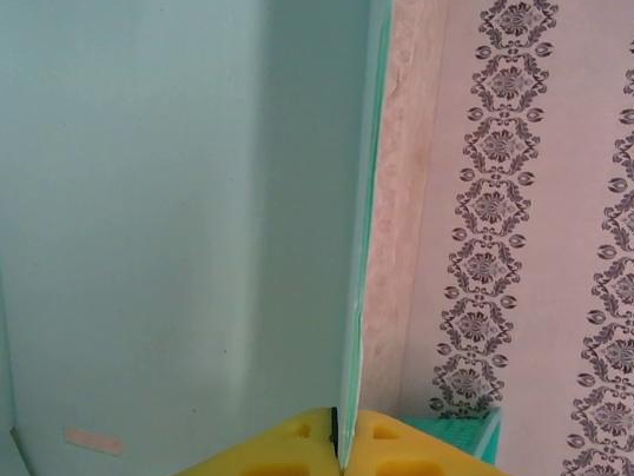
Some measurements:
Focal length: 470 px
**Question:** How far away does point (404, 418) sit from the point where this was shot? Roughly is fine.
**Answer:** 445 millimeters

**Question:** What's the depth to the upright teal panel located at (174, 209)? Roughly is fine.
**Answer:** 137 millimeters

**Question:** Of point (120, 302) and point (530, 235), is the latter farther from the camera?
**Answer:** yes

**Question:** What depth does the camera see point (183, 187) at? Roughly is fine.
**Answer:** 136 millimeters

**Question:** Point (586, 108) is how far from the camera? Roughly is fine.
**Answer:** 408 millimeters

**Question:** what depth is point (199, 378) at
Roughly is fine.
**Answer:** 140 millimeters

